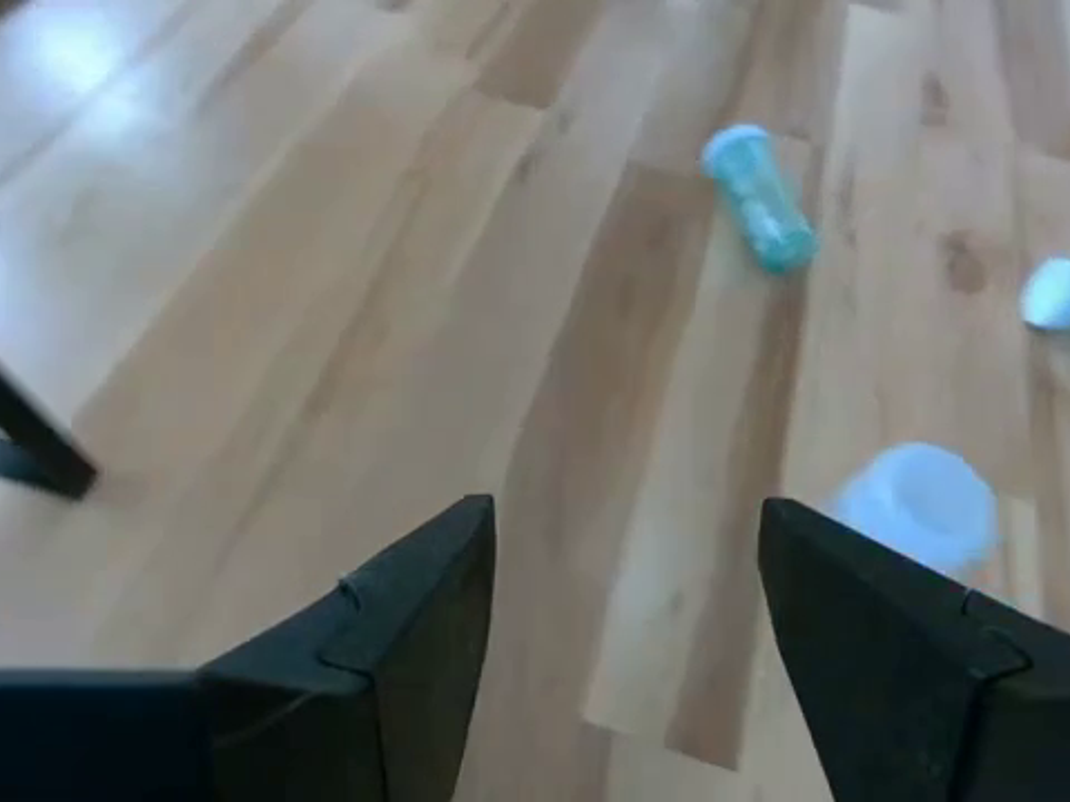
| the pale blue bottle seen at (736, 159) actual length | 65 millimetres |
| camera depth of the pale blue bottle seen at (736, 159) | 305 millimetres |
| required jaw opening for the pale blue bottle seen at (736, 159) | 25 millimetres |
